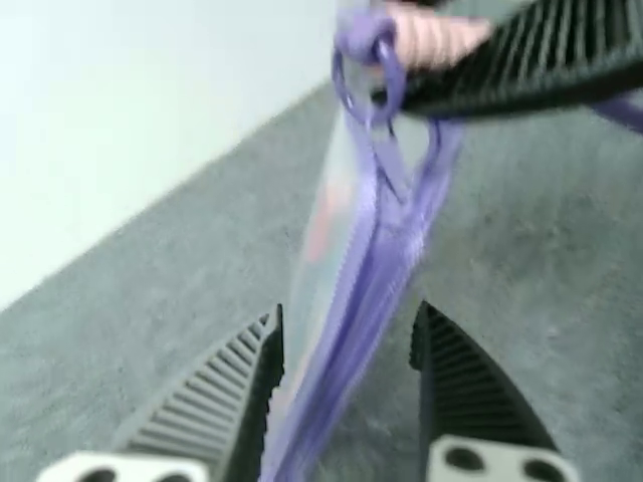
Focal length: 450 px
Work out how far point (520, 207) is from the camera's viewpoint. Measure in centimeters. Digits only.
36.6
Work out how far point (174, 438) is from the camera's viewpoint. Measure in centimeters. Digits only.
8.1
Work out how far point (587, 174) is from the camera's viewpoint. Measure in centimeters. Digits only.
37.2
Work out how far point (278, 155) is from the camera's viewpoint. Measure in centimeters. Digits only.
53.4
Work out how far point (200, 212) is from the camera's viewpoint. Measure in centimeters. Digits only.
49.3
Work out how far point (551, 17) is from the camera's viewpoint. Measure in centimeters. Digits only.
9.0
